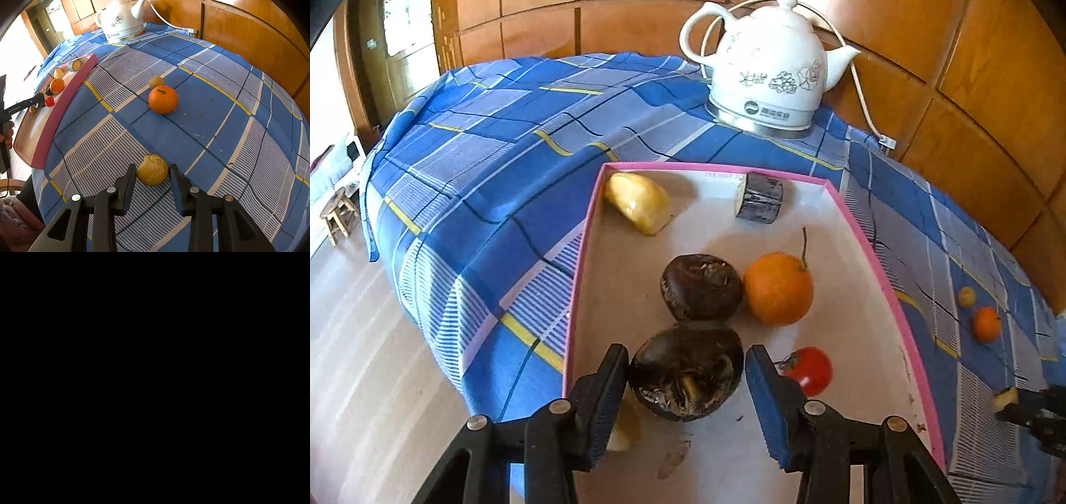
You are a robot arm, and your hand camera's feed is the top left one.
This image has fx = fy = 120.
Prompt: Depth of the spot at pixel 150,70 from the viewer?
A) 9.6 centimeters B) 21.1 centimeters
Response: B) 21.1 centimeters

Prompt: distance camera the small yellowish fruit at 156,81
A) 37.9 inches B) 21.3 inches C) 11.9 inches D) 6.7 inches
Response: D) 6.7 inches

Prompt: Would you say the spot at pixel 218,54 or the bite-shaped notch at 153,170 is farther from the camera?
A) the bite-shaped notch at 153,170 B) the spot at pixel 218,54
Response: B) the spot at pixel 218,54

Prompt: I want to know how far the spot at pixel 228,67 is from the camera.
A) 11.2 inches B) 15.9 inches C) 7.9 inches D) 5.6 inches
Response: C) 7.9 inches

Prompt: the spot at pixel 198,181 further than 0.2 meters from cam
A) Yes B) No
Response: B) No

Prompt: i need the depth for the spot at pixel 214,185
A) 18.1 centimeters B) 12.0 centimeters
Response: B) 12.0 centimeters

